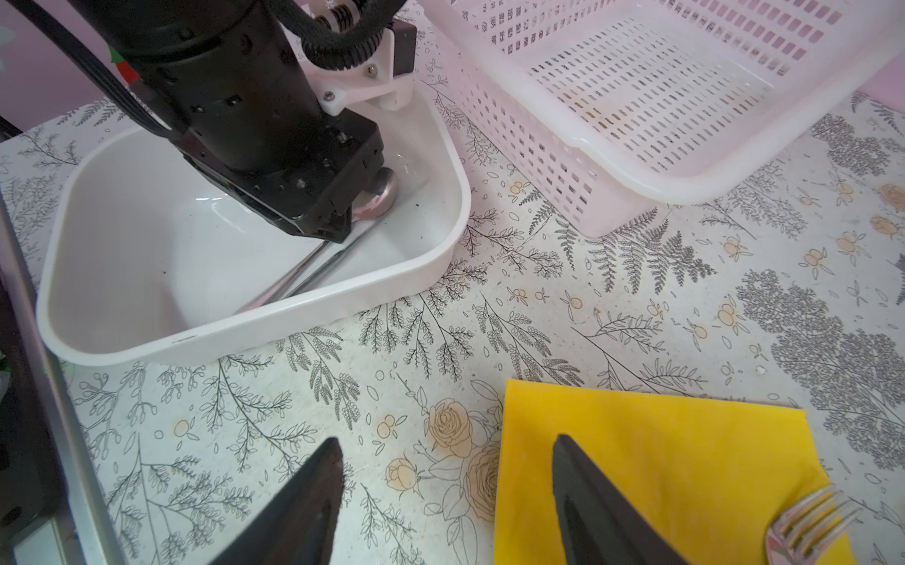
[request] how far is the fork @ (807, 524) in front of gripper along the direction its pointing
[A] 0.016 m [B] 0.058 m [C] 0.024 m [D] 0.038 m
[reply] D
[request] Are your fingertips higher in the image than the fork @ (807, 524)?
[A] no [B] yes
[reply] B
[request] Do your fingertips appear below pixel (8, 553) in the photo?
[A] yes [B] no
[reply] B
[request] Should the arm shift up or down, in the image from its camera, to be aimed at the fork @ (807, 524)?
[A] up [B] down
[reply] B
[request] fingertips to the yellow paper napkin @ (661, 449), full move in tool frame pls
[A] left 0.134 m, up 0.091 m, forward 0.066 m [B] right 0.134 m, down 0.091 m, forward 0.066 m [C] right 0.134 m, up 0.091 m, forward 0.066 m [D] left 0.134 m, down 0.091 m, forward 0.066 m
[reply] B
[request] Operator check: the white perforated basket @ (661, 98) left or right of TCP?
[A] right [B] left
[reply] A
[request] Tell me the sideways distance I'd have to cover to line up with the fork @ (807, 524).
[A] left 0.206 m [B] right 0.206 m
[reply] B
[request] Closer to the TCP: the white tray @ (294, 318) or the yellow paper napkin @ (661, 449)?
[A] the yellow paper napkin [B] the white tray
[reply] B
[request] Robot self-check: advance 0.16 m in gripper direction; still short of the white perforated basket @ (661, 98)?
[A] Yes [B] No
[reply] A
